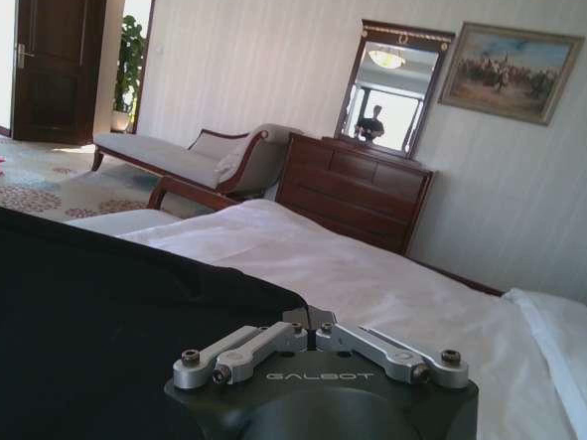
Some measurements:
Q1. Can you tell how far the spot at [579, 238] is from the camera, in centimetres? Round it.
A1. Estimated at 279 cm.

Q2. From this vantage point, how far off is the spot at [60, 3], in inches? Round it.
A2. 156 in or so.

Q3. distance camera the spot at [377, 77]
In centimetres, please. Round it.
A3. The depth is 317 cm.

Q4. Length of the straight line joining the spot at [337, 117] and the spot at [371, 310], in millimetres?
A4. 2703 mm

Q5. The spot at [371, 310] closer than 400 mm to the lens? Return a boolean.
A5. false

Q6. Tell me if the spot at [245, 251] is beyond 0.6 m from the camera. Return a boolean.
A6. true

